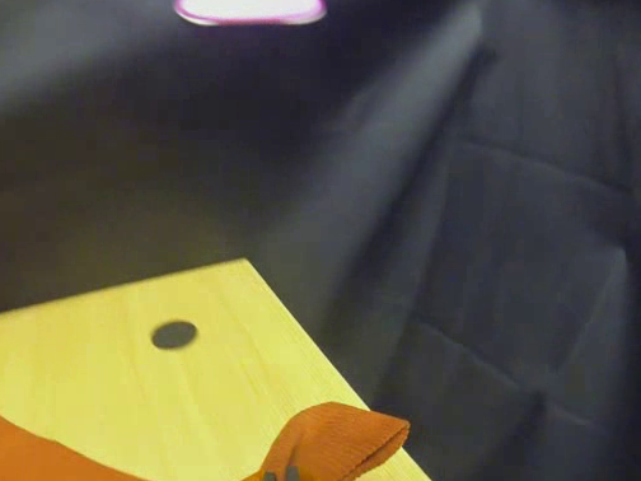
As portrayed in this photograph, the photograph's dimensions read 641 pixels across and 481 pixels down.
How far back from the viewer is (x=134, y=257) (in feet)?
1.64

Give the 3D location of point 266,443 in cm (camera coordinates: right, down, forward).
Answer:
(-4.1, 18.4, 28.7)

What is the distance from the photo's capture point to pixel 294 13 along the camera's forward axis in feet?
1.38

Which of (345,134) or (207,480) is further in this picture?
(345,134)

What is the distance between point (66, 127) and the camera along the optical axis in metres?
0.36

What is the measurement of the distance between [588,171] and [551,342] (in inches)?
11.56

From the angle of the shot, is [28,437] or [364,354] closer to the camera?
[28,437]

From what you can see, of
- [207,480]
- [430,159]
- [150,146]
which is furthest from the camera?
[430,159]

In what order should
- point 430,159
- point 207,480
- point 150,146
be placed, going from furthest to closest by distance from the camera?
1. point 430,159
2. point 150,146
3. point 207,480

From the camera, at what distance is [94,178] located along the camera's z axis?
412mm

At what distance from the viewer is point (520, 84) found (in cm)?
53.0

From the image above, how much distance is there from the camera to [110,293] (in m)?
0.49

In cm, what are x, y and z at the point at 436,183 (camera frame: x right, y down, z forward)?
(19.0, -10.9, 64.5)

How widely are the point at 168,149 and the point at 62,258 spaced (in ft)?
0.68

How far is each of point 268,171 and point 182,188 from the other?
11.5 centimetres

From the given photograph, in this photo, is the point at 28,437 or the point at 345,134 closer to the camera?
the point at 28,437

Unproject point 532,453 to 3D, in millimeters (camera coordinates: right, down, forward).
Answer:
(374, 385, 532)

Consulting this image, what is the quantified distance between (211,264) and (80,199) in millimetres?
221

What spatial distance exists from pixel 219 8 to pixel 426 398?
777mm

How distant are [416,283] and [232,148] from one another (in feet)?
1.36

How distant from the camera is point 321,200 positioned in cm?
58.1

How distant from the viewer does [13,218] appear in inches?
14.77

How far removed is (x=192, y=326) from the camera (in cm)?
43.8
